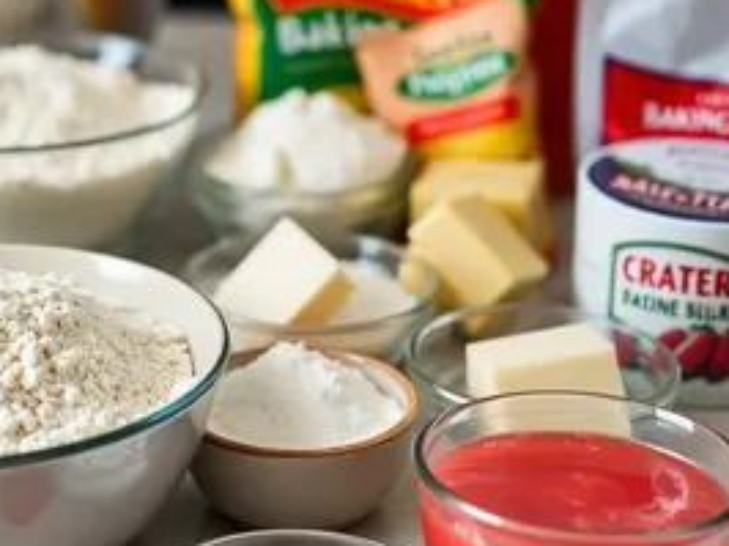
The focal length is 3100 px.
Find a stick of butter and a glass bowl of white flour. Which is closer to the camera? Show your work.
Stick of butter: pixel (549, 374), depth ≈ 106.5 cm
Glass bowl of white flour: pixel (15, 141), depth ≈ 121.6 cm
Comparison: 106.5 < 121.6
Answer: stick of butter
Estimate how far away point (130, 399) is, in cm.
100.7
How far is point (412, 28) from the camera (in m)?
1.291
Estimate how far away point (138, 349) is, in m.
1.038
